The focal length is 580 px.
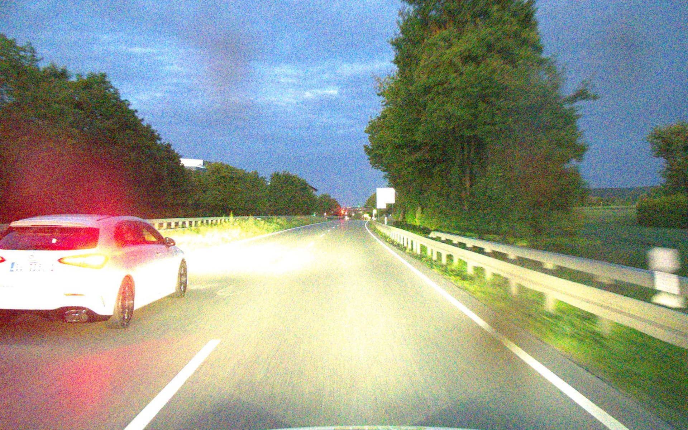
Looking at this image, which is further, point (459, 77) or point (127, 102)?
point (127, 102)

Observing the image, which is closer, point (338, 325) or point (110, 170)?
point (338, 325)

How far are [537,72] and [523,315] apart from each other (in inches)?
424

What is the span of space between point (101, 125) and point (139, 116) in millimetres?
3125

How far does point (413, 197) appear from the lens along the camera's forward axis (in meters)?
44.6

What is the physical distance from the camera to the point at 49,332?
5.82 m

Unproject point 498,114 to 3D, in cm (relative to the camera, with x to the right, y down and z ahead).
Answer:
(483, -299, 1871)

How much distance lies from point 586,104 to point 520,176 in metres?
2.99

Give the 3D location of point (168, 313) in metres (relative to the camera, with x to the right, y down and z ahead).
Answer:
(-2.67, 1.44, 8.52)

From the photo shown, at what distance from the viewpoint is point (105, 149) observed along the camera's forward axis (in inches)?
1759

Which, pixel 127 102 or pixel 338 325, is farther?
pixel 127 102

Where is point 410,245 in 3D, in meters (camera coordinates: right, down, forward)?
(2.91, 1.52, 27.44)

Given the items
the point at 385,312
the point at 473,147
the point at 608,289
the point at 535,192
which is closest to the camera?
the point at 608,289

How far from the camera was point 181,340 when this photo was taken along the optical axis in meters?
6.84

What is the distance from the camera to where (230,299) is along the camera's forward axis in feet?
32.9

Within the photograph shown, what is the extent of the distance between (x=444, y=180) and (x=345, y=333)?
23.9 metres

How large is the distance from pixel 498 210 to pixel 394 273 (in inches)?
261

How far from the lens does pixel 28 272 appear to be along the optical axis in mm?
5823

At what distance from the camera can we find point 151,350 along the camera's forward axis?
6.35 m

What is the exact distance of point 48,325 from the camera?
576 centimetres

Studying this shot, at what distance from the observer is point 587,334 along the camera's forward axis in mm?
7487

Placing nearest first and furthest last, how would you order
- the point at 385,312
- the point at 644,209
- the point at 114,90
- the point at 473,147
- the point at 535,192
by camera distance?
the point at 385,312, the point at 535,192, the point at 473,147, the point at 114,90, the point at 644,209

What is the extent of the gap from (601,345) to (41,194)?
45602 millimetres
